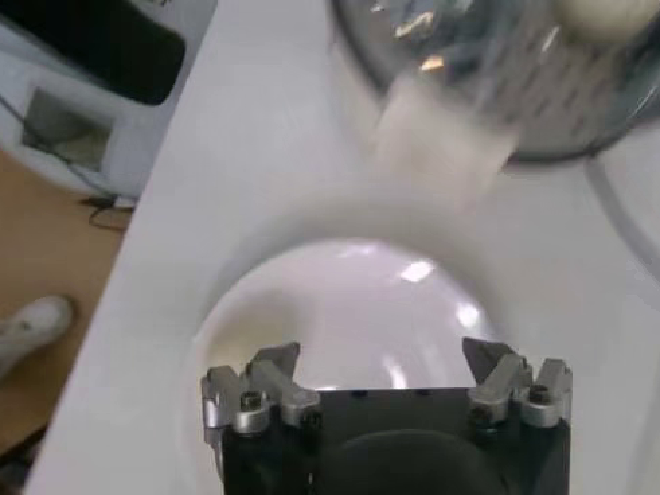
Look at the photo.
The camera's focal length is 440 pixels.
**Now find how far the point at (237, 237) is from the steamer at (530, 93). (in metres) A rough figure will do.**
approx 0.30 metres

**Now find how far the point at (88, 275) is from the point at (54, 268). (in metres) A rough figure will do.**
approx 0.08 metres

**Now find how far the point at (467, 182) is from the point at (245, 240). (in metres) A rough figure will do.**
approx 0.25 metres

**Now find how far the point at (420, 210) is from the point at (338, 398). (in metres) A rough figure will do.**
approx 0.32 metres

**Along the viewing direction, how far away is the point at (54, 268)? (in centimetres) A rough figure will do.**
Somewhere near 118 centimetres.

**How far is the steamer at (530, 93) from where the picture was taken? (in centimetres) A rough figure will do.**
Close to 32 centimetres.

